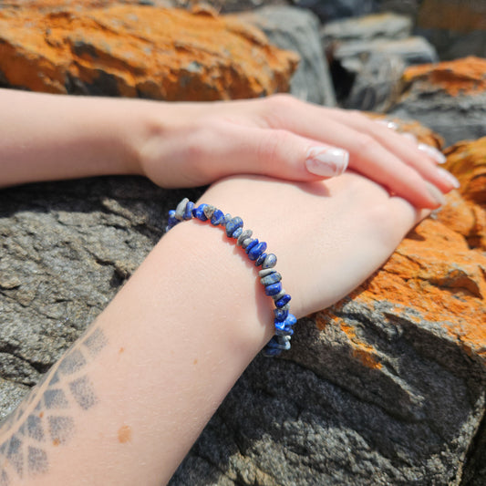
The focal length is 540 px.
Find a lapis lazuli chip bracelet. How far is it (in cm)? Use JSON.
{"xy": [255, 256], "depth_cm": 18.0}
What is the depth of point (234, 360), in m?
0.176
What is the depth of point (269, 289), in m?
0.178
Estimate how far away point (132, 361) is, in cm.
16.7
